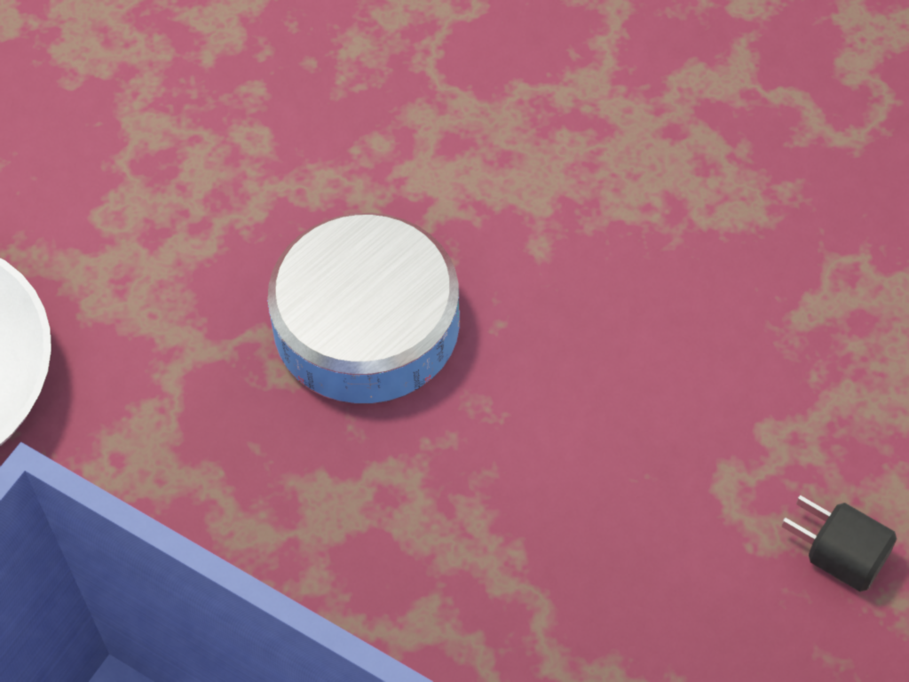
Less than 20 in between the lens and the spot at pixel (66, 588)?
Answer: no
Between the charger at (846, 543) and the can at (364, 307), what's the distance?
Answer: 9.0 in
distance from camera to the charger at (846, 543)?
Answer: 30.5 in
